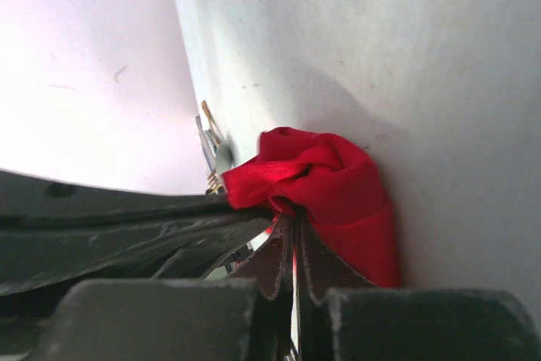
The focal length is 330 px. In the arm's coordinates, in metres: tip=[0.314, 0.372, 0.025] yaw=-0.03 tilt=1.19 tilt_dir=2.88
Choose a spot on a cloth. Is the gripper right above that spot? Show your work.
Cloth: at (312, 171)
Spot straight below the gripper: (295, 217)
Gap right in the picture ~ 0.020 m
Gap up in the picture ~ 0.041 m
Picture right, in the arm's axes = (cos(yaw), sin(yaw)) = (cos(-0.03), sin(-0.03)) = (1.000, -0.030)
Picture up, in the arm's axes = (-sin(yaw), cos(yaw)) = (0.030, 1.000)
Move = gap right * picture right + gap up * picture up = 0.020 * (1.000, -0.030) + 0.041 * (0.030, 1.000) = (0.021, 0.040) m
New position = tip + move = (0.314, 0.372) + (0.021, 0.040) = (0.335, 0.412) m
Distance to move = sqrt(0.021**2 + 0.040**2) = 0.045 m
Lined up (within 0.02 m)? 0.045 >= 0.02, so no
